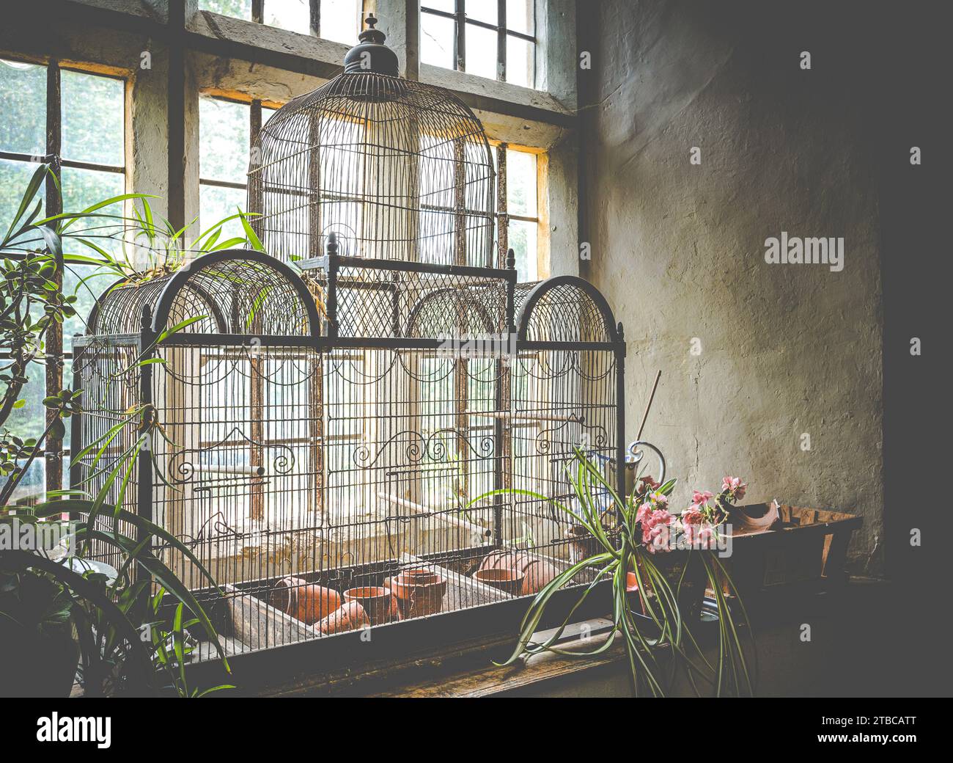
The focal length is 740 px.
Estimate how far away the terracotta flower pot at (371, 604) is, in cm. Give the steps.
Opposite edges: (345, 600), (393, 601)
Actual size ≈ 16.6 cm
Apparent size = √((393 − 345)² + (601 − 600)²) = 48 px
Depth = focal length × actual size ÷ apparent size = 740 × 16.6 ÷ 48 = 255.9 cm
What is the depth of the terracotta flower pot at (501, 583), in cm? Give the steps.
Opposite edges: (474, 572), (521, 589)
Actual size ≈ 18.8 cm
Apparent size = √((521 − 474)² + (589 − 572)²) = 50 px
Depth = focal length × actual size ÷ apparent size = 740 × 18.8 ÷ 50 = 278.2 cm
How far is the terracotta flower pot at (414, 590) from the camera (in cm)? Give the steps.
Opposite edges: (384, 584), (446, 584)
Actual size ≈ 21.6 cm
Apparent size = 446 − 384 = 62 px
Depth = focal length × actual size ÷ apparent size = 740 × 21.6 ÷ 62 = 257.8 cm
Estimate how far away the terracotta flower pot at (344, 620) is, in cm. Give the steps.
Opposite edges: (313, 627), (367, 614)
Actual size ≈ 17.6 cm
Apparent size = √((367 − 313)² + (627 − 614)²) = 56 px
Depth = focal length × actual size ÷ apparent size = 740 × 17.6 ÷ 56 = 232.6 cm
